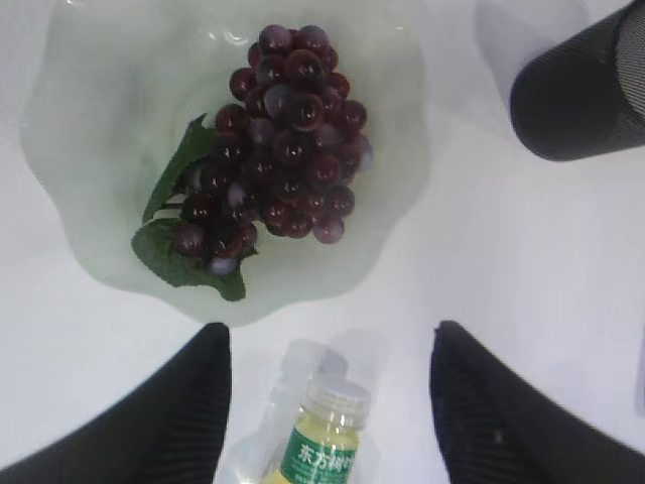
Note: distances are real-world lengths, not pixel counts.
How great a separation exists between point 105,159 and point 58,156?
28 mm

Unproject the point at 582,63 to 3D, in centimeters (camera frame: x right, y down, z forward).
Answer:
(14.2, -8.9, 27.5)

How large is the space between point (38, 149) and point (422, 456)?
0.302 m

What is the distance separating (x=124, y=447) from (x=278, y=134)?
18.7 centimetres

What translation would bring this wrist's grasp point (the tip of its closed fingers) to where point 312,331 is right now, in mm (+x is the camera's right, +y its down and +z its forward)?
(-9, 39, 210)

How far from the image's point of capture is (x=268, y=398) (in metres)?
0.326

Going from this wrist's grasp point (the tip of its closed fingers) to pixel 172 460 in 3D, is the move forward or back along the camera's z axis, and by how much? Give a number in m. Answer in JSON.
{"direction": "back", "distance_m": 0.042}

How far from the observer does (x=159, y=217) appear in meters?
0.297

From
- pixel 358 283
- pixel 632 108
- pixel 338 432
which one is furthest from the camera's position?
pixel 358 283

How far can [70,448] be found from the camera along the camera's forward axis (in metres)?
0.069

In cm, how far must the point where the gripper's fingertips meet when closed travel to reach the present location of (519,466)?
5.5

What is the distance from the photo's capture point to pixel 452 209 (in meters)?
0.345

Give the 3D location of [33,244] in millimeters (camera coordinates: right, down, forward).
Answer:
(-176, 12, 305)

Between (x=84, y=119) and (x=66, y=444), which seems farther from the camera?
(x=84, y=119)

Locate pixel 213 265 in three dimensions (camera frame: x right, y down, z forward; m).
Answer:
(-0.062, 0.023, 0.281)

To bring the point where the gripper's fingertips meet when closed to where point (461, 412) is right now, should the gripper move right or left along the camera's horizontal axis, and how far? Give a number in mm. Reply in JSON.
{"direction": "right", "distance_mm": 25}

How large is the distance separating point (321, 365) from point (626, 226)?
24.3cm

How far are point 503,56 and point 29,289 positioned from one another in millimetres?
346

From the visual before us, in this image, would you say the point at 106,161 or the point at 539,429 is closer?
the point at 539,429

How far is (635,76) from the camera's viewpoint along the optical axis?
0.842ft

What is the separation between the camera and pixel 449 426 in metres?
0.105

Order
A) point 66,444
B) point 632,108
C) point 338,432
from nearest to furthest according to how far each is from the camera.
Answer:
point 66,444 → point 632,108 → point 338,432

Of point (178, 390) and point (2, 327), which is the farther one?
point (2, 327)

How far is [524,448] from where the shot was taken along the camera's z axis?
0.230 feet

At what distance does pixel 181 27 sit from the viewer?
30.0cm

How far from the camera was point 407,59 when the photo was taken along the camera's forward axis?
0.289m

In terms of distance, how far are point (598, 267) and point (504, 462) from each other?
331mm
